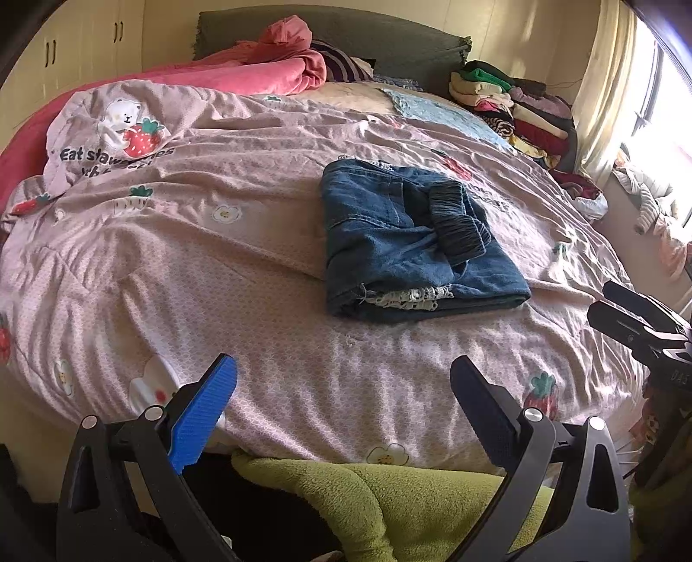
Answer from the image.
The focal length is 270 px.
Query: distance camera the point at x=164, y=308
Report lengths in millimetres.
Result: 170 millimetres
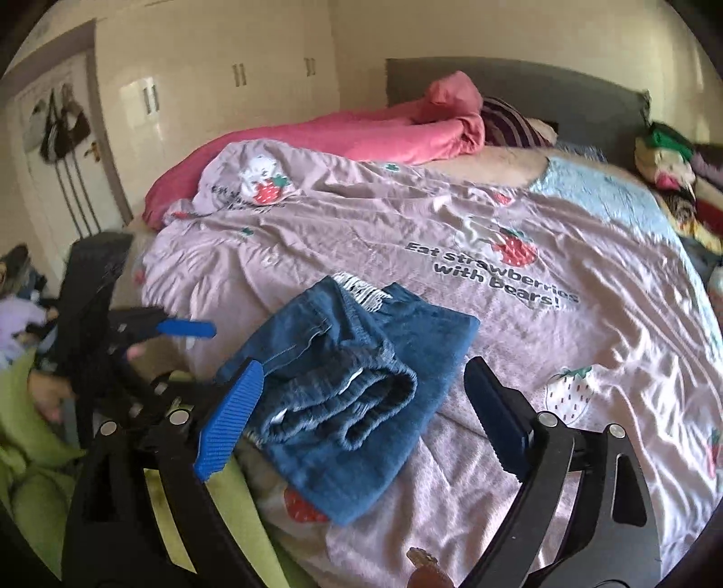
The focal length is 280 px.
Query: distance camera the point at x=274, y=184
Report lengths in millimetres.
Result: 662 millimetres
